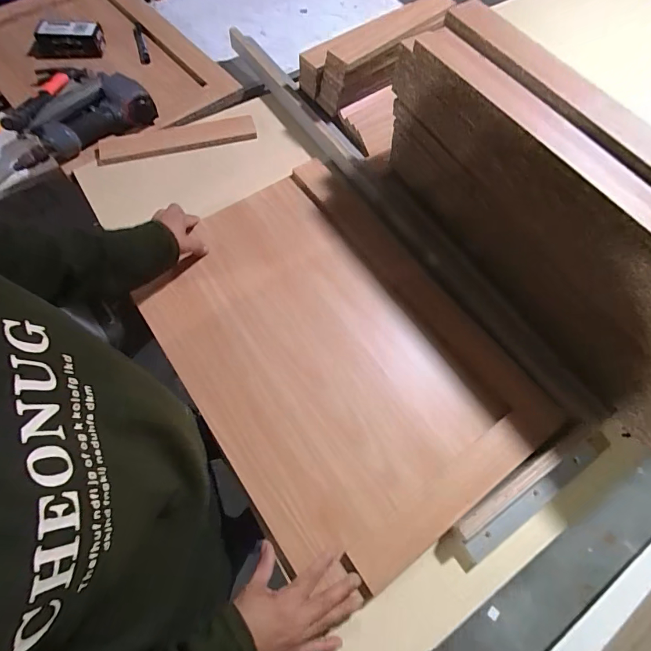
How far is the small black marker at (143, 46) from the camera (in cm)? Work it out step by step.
Edges: (136, 23), (146, 65)
Real span parallel to the image plane: about 9.5 cm
Span in pixels = sqrt((146 - 136)^2 + (65 - 23)^2) = 43 px
Focal length: about 390 px
Depth = focal length * real span / span in pixels = 390 * 9.5 / 43 = 86.2 cm
